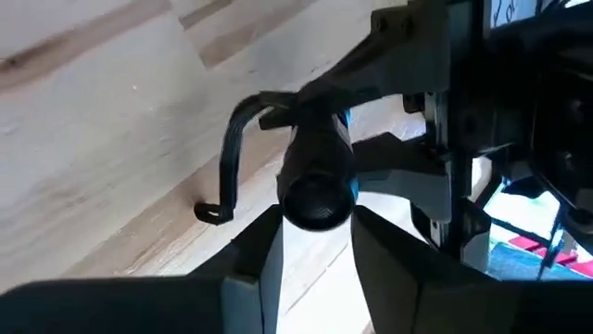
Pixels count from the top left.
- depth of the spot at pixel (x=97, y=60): 12.8 centimetres.
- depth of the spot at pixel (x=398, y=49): 10.8 centimetres.
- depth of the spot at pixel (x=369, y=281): 8.7 centimetres.
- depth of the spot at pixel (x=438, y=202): 13.4 centimetres.
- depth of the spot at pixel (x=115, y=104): 13.7 centimetres.
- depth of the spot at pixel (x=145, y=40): 13.7 centimetres.
